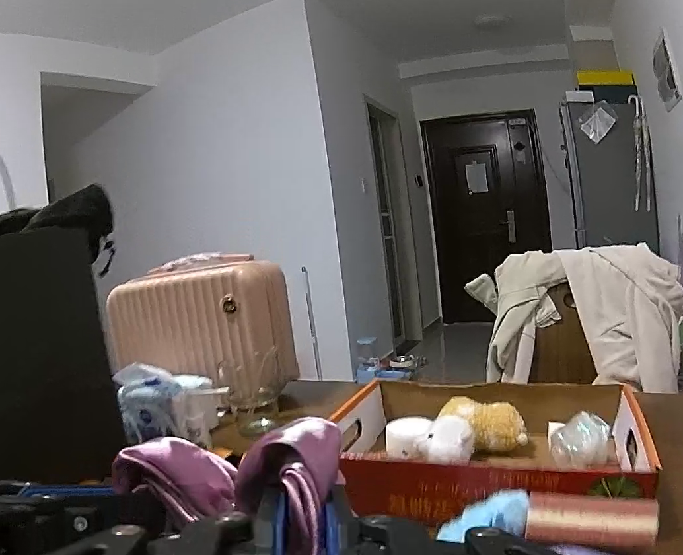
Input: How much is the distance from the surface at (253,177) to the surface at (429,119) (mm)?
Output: 2410 millimetres
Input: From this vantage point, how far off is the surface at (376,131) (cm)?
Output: 406.2 centimetres
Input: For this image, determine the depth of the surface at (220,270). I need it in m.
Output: 0.753 metres
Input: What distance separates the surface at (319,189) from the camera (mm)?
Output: 3034 millimetres
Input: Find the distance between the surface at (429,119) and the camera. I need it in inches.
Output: 190.5 inches
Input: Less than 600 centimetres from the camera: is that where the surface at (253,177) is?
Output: yes
